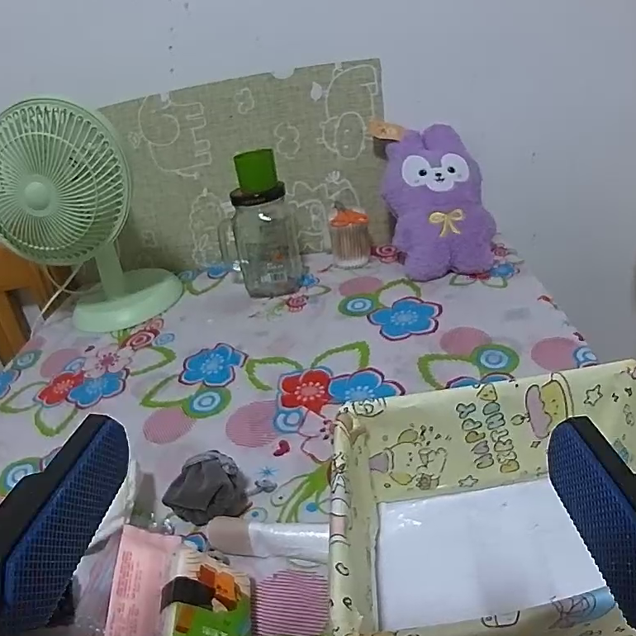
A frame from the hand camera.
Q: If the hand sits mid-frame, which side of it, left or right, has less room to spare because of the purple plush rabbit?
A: Right.
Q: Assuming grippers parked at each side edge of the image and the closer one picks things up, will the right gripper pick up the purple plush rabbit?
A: Yes.
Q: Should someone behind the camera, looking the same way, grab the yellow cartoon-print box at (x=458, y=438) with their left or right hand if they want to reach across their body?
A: Left.
